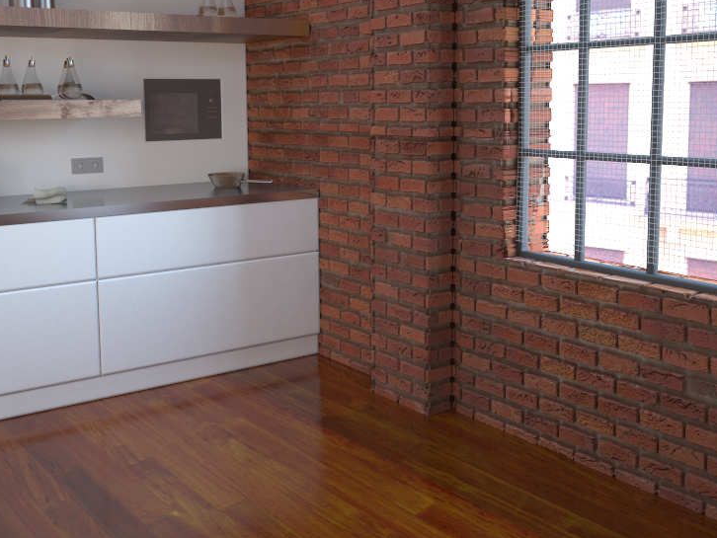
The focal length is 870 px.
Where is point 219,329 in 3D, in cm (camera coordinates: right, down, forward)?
(-67, 29, 418)

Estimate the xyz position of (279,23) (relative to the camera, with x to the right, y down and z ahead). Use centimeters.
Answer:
(-38, -121, 417)

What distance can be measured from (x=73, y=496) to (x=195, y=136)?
7.54 feet

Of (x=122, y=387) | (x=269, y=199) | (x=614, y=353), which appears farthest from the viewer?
(x=269, y=199)

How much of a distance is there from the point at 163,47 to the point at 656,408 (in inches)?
119

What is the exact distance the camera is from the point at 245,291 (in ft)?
13.9

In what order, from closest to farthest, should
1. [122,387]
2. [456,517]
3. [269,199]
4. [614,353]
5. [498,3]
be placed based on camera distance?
[456,517] → [614,353] → [498,3] → [122,387] → [269,199]

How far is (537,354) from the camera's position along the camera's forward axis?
3.36 meters

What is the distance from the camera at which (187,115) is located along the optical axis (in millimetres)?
4662

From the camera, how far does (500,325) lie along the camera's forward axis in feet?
11.4

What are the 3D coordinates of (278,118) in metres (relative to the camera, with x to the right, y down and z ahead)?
(-0.43, -0.81, 4.64)

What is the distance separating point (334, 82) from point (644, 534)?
2429 mm

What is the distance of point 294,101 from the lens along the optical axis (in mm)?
4473

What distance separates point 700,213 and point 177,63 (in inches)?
155

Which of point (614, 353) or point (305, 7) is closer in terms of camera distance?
point (614, 353)

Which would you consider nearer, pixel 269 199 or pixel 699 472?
pixel 699 472

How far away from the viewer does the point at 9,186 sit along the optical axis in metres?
4.16

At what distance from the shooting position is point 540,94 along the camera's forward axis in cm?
342

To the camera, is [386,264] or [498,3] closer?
[498,3]

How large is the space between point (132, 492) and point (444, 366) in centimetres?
139

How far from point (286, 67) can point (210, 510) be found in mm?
2458

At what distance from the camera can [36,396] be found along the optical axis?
12.2 ft

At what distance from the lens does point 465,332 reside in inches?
144
